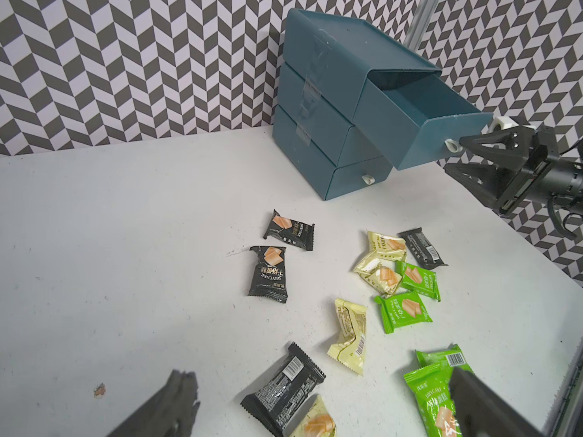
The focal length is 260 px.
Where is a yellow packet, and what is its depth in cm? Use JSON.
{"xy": [388, 246], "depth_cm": 47.3}
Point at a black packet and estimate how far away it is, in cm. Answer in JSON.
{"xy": [272, 405], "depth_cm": 27.8}
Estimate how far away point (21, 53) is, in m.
0.34
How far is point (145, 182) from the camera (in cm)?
44.1
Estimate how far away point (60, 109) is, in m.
0.40
